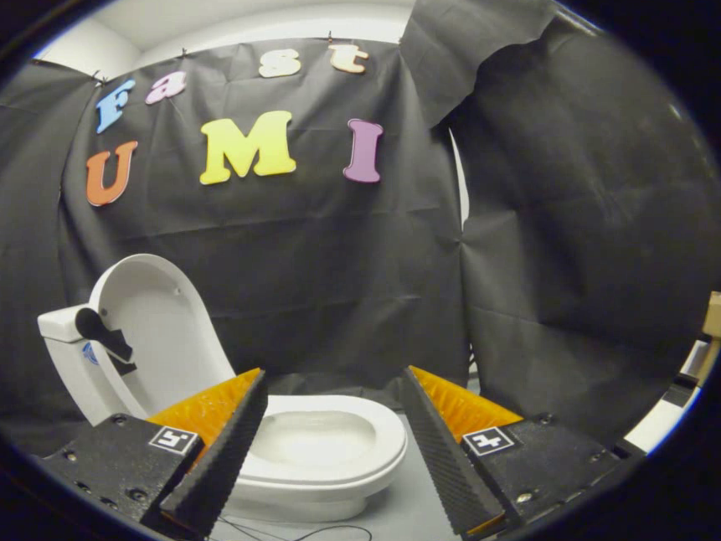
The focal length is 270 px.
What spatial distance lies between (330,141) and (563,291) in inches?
39.77

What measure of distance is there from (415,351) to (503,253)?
65.5 cm

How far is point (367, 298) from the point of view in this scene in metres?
1.143

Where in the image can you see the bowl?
(316, 444)

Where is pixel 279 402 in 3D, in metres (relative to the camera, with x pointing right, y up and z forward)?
(-0.182, -0.352, 0.533)

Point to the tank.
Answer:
(69, 355)

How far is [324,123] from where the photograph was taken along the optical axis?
0.951m

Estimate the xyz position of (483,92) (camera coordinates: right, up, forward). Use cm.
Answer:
(38.5, 60.4, 56.2)

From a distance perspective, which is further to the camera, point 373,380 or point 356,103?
point 373,380

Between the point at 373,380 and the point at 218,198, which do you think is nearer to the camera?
the point at 218,198

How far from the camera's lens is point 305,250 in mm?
1054

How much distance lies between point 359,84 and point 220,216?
3.027 ft

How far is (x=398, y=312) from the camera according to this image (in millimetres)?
1161

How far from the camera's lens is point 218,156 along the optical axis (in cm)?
87.1

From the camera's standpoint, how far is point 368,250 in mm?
1108

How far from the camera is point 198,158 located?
0.854 metres

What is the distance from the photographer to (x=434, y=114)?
0.872 m

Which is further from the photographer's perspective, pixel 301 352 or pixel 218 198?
pixel 301 352

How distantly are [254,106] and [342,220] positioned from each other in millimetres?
701
